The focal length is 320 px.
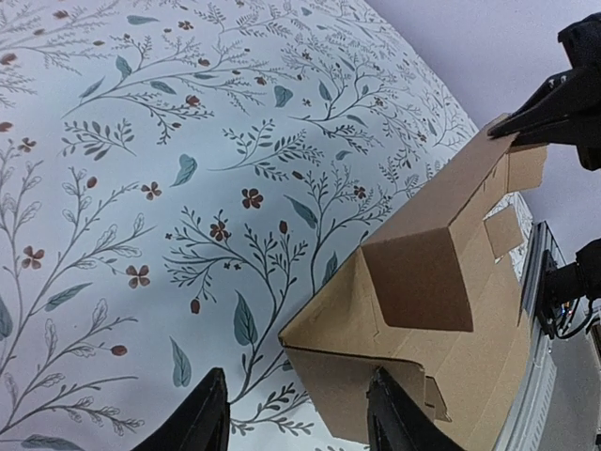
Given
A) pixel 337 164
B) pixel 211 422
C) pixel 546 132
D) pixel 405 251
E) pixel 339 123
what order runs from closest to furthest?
pixel 211 422
pixel 405 251
pixel 546 132
pixel 337 164
pixel 339 123

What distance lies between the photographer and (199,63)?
25.0 cm

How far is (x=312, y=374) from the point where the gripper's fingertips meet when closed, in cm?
2.2

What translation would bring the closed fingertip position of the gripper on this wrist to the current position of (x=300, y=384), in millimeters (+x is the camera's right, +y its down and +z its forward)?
(1, 47, 84)

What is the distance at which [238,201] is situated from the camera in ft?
0.694

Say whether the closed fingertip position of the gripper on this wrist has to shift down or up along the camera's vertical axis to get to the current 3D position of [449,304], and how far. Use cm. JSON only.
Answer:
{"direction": "up", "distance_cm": 2.0}

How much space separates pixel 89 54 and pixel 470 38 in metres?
0.660

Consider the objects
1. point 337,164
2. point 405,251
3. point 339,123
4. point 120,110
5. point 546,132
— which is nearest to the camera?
point 405,251

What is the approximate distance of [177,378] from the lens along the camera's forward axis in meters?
0.146

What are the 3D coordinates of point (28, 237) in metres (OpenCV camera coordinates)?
(-0.148, 0.009, 0.133)

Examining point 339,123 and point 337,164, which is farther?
point 339,123

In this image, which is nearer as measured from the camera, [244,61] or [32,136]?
[32,136]

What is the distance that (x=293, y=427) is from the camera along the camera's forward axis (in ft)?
0.533

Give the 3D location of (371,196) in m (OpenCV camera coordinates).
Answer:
(0.067, -0.021, 0.284)

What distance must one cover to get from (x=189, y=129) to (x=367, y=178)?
16.4cm

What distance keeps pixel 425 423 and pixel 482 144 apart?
0.528 feet

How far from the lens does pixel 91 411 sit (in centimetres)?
11.6

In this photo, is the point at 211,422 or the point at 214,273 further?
the point at 214,273

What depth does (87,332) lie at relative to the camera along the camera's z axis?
132mm

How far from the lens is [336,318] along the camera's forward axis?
13.0cm

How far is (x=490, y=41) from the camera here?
19.53 inches

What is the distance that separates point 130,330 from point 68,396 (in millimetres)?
50

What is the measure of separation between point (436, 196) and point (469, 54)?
0.603 m

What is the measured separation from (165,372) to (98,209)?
0.099 meters

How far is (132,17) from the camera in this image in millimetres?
236

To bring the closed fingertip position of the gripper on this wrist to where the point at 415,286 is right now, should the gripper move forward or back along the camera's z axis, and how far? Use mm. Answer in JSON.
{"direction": "forward", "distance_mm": 25}

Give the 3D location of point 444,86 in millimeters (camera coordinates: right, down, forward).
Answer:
(295, -268, 560)
